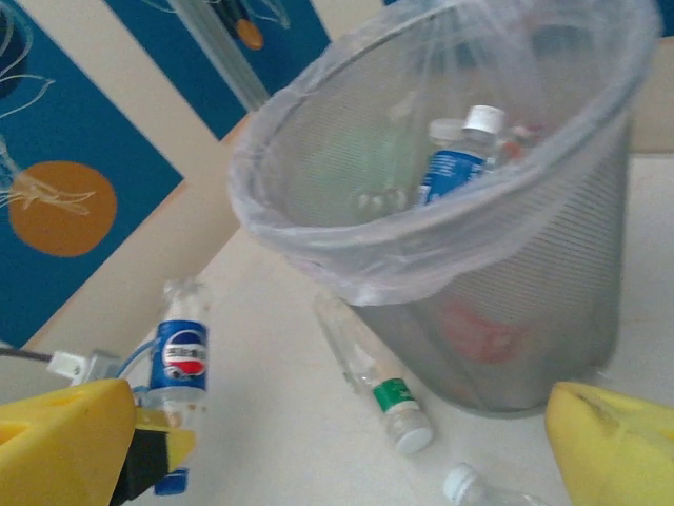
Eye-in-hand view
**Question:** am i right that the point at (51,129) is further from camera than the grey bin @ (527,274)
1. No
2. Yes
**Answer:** 2.

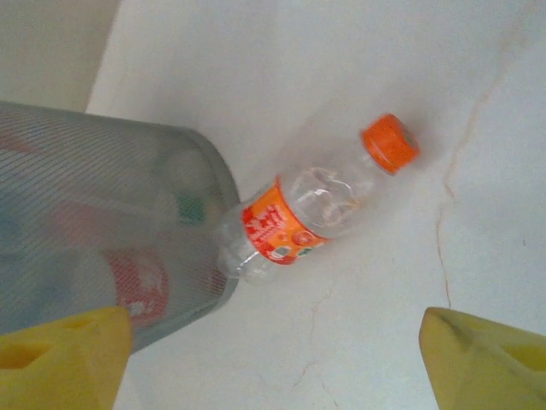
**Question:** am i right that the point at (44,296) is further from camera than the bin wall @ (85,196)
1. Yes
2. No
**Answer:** 2.

